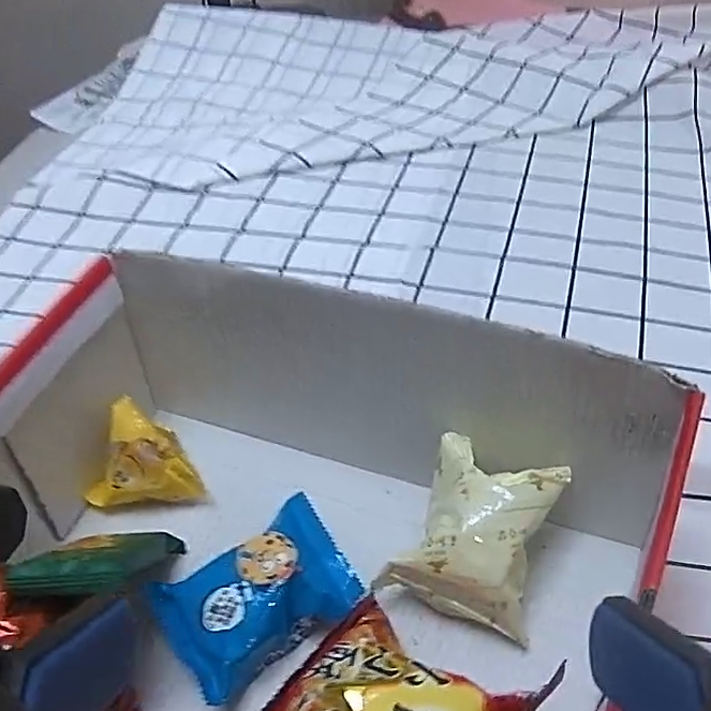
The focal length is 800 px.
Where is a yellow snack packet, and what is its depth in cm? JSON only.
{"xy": [147, 465], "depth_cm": 38.3}
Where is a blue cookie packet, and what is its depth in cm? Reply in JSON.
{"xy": [284, 581], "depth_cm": 32.4}
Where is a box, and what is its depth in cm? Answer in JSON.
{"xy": [290, 388], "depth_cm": 38.8}
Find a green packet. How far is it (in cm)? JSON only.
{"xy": [82, 567], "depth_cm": 29.7}
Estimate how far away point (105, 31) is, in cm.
97.8
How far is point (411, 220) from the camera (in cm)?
56.3
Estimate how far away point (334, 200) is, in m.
0.586
